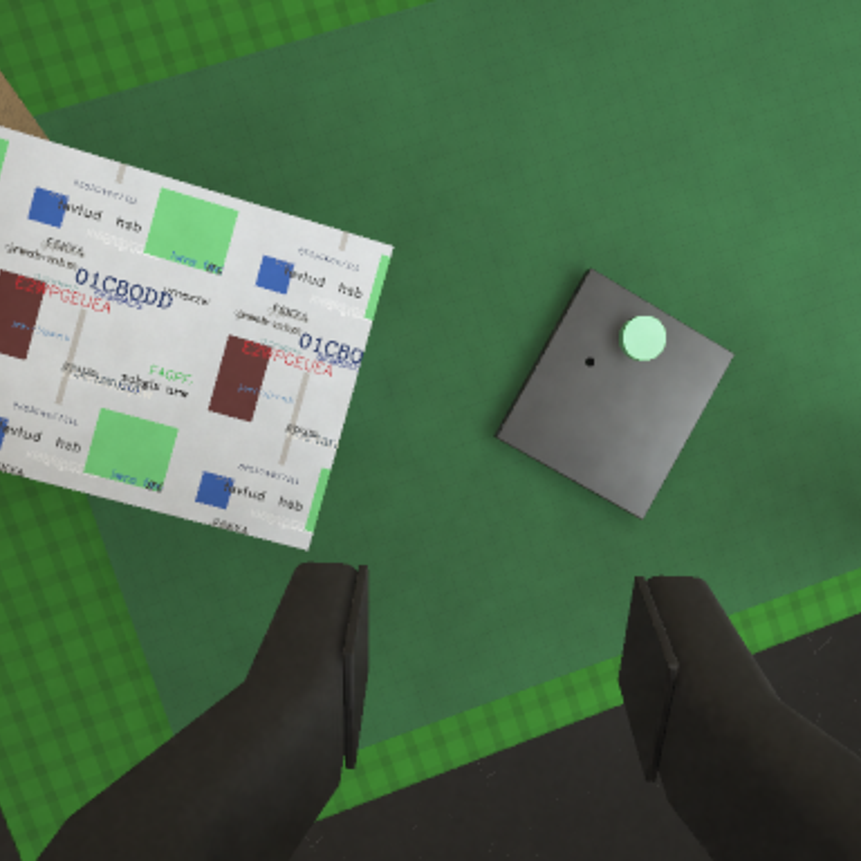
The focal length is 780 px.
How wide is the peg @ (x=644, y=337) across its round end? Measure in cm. 2.3 centimetres
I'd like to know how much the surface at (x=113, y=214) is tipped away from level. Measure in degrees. 0 deg
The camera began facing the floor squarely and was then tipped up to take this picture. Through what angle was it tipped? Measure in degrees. 7 deg
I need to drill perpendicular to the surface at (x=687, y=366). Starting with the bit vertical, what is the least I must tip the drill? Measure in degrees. 0 deg
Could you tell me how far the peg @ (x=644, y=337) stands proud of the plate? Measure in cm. 0.7 centimetres
